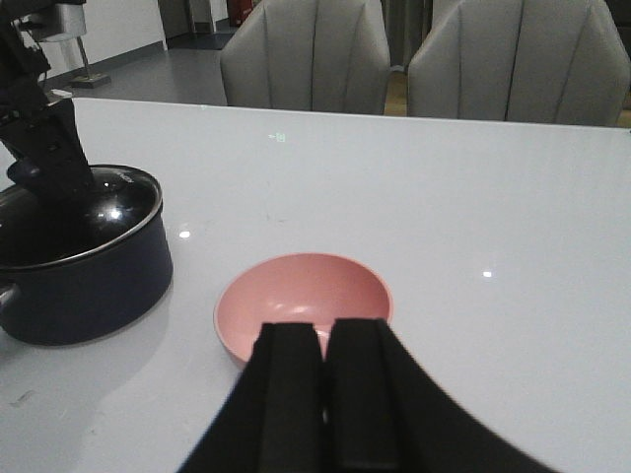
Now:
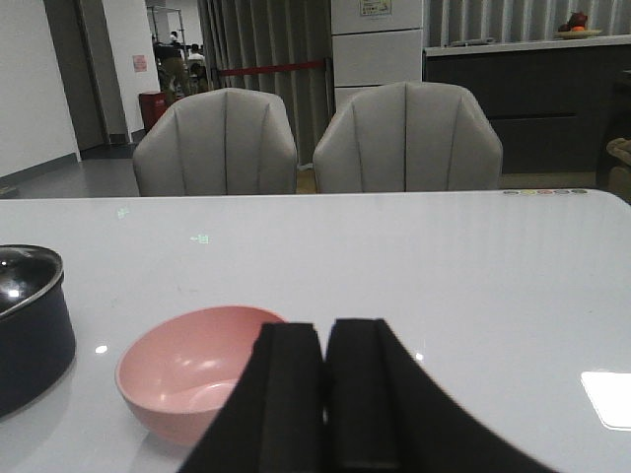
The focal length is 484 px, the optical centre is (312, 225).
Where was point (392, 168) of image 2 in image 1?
[495, 89]
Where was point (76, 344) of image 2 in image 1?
[173, 265]
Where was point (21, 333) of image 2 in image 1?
[125, 261]
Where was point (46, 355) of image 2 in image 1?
[147, 280]
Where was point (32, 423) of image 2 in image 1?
[135, 342]
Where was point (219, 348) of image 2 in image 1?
[308, 293]
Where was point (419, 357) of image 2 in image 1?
[514, 326]
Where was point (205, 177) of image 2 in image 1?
[291, 84]
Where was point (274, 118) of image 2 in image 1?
[369, 21]
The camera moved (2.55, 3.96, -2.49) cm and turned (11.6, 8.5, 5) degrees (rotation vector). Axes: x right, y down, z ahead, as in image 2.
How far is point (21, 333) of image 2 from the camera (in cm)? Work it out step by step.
Match in image 1: (125, 261)
Lens distortion: small
Corrected for the turn = (125, 261) rotated by (-11.6, -8.5, -5) degrees = (35, 391)
Shift in y = 391 - 333 = 58 px
Pixels from centre = 391 - 225 = 166 px
Depth = (focal length * move down - pixels from centre * move ahead) / shift = (484 * 3.96 - 166 * (-2.49)) / 58 = (1916.64 - (-413.34)) / 58 = 2329.98 / 58 = 40.2 cm
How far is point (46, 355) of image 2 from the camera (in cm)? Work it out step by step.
Match in image 1: (147, 280)
Lens distortion: small
Corrected for the turn = (147, 280) rotated by (-11.6, -8.5, -5) degrees = (62, 410)
Shift in y = 410 - 355 = 55 px
Pixels from centre = 410 - 225 = 185 px
Depth = (focal length * move down - pixels from centre * move ahead) / shift = (484 * 3.96 - 185 * (-2.49)) / 55 = (1916.64 - (-460.65)) / 55 = 2377.29 / 55 = 43.2 cm
